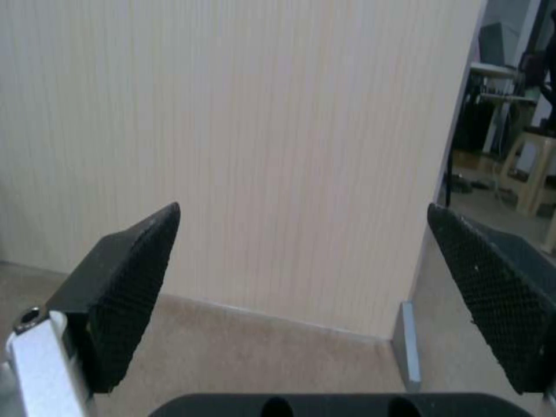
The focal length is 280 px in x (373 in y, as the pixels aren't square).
Point to a wall.
(261, 144)
Say the depth of the surface at (376, 119). (in inches) No need to be exact.
The distance from the camera to the surface at (376, 119) is 25 inches.
